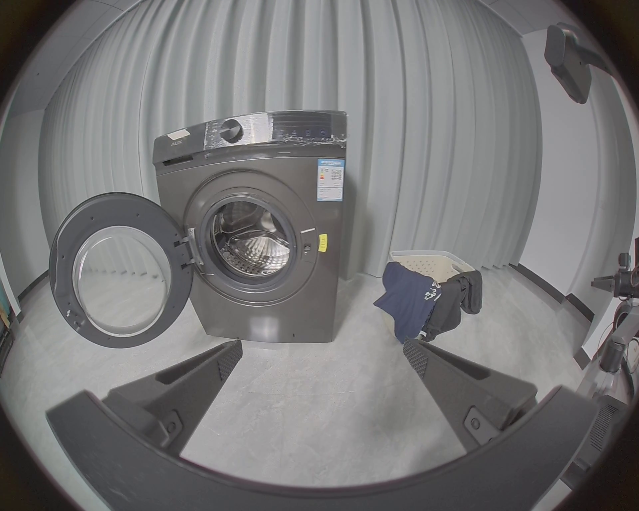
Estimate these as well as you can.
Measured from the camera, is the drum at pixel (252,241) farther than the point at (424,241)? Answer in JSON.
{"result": false}

